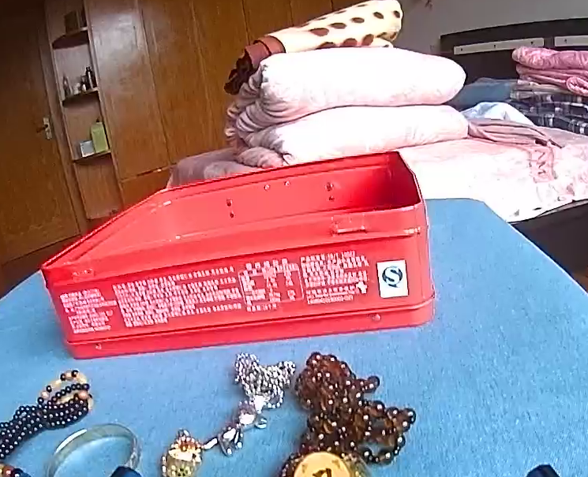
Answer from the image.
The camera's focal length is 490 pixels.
> distance from camera to the spot at pixel 330,203?
roughly 1.6 ft
> The spot at pixel 216,158: more than 4 ft from the lens or not? Yes or no?
yes
> Which would the camera see as farther away: the spot at pixel 432,105 or the spot at pixel 320,417?
the spot at pixel 432,105
> At what distance from the camera does the spot at pixel 207,84 appear?
roughly 11.6 ft
> How far away does the spot at pixel 196,66 sit from the point where this was shot?
roughly 11.4 ft
> Work out how far the spot at pixel 105,215 is from the camera's viewpoint.
roughly 11.8 ft
> Tell me how far it is between the spot at pixel 105,215 and the spot at pixel 216,158.
roughly 6.4 ft
> How far would I have to move to get from the spot at pixel 207,84 to the spot at pixel 320,417 in a straight line?
roughly 11.9 ft
